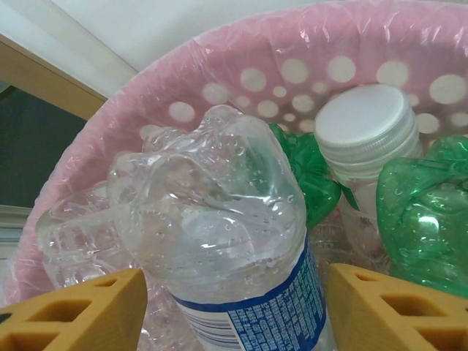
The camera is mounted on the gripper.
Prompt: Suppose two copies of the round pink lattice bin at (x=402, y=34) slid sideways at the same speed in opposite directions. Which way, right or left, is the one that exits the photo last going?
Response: left

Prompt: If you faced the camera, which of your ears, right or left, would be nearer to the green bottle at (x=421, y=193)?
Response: left

